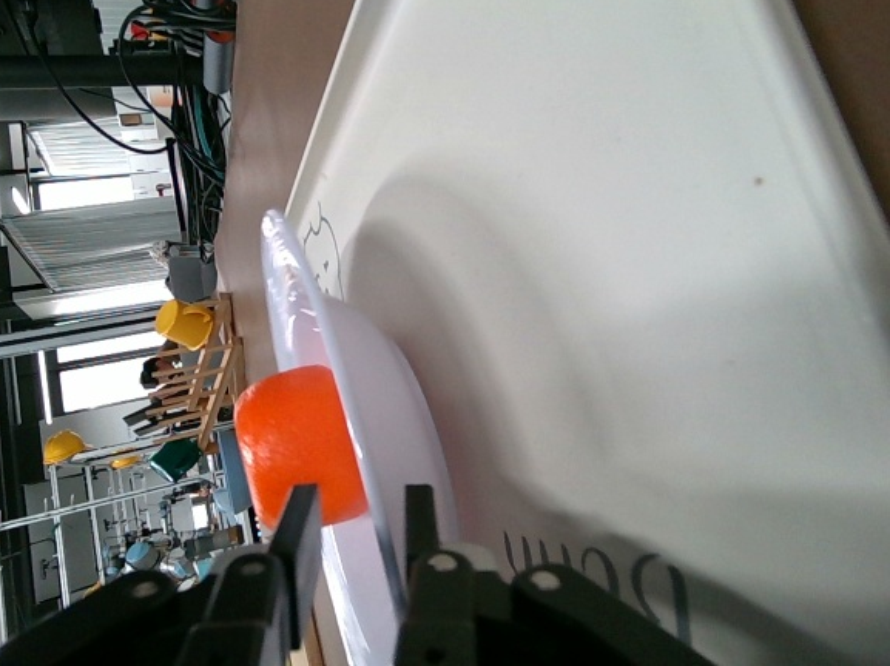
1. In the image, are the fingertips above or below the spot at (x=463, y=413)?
In the image, the fingertips are below the spot at (x=463, y=413).
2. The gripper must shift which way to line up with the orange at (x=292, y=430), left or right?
It's left for the orange at (x=292, y=430).
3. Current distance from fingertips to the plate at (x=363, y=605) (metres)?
My estimate: 0.093 m.
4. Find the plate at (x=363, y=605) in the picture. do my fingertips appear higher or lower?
The fingertips are higher in the picture.
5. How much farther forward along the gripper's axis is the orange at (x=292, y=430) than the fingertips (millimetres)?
That'd be 46 mm.
